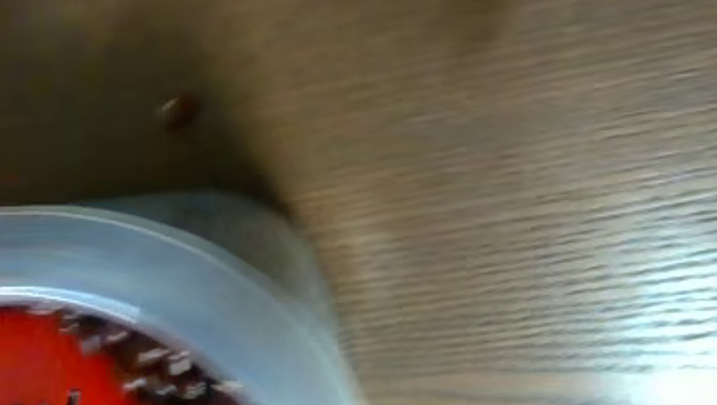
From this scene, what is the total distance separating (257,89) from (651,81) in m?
0.092

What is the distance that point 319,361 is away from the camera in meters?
0.104

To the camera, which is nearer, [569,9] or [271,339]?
[271,339]

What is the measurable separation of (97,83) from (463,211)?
92mm

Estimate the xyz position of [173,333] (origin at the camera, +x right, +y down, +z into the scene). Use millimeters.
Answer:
(-25, 19, 96)

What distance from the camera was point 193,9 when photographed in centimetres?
15.3

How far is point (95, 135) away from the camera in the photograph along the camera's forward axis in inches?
6.65

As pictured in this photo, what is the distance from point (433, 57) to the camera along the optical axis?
0.149 meters

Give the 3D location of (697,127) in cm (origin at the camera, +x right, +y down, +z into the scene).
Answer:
(8.1, -1.8, 14.5)

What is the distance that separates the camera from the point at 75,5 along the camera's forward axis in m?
0.157

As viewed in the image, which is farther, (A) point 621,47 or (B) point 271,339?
(A) point 621,47

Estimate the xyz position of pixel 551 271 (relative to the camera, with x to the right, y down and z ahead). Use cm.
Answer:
(5.1, 1.8, 16.5)

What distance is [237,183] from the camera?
0.169m

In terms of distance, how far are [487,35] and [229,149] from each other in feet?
0.223

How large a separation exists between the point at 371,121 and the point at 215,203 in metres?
0.044

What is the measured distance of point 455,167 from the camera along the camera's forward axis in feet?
0.519

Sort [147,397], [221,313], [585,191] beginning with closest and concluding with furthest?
[221,313] → [147,397] → [585,191]

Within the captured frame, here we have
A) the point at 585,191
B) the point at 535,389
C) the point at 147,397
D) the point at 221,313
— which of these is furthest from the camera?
the point at 535,389

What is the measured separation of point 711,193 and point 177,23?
5.26 inches

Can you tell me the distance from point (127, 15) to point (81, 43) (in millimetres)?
13

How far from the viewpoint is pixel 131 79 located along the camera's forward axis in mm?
162

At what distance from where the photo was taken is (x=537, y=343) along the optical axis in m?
0.174

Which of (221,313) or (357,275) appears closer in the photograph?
(221,313)
